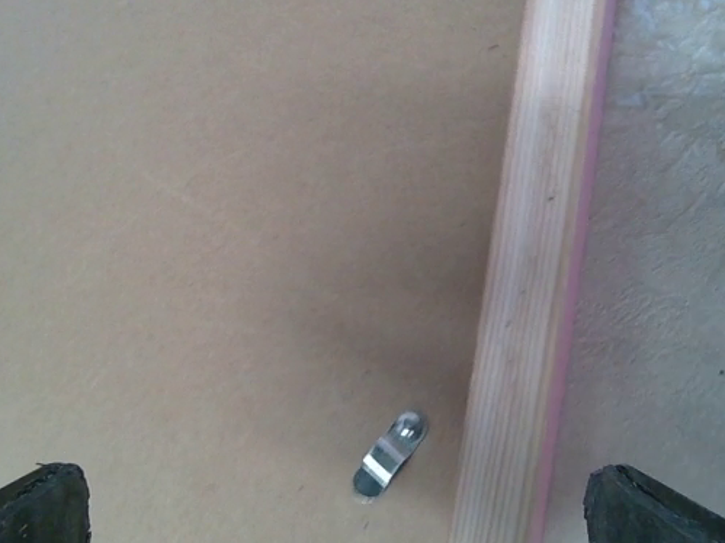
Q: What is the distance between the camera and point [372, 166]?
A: About 14.9 centimeters
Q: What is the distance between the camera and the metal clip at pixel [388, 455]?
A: About 13.3 centimeters
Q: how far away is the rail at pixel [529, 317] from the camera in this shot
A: About 12.4 centimeters
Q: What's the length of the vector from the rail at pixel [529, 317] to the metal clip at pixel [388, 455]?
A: About 4.5 centimeters
